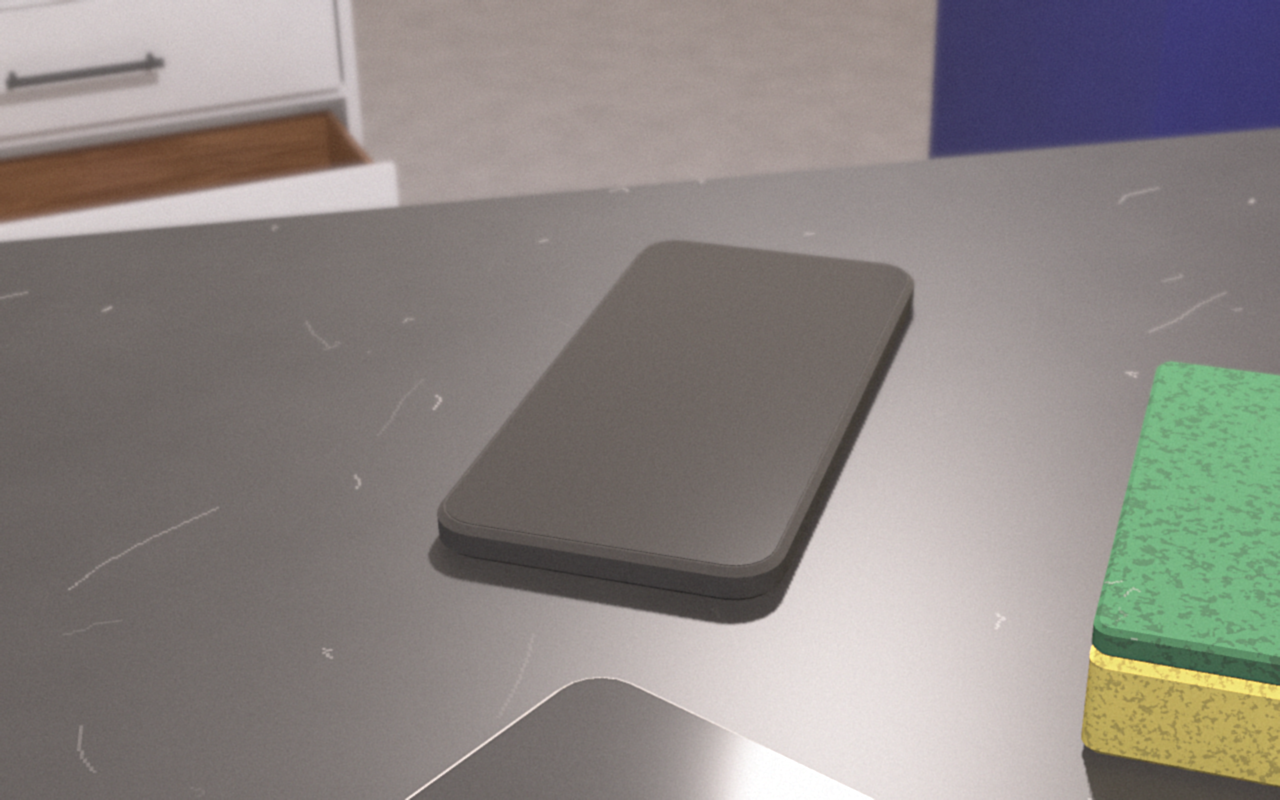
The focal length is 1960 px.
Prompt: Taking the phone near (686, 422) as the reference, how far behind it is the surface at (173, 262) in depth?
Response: 0.105 m

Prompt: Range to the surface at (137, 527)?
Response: 0.427 m

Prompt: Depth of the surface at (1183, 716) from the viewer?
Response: 0.341 m

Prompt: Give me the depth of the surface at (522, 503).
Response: 0.417 m

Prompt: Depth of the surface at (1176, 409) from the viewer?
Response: 0.407 m

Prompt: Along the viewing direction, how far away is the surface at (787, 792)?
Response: 0.332 m

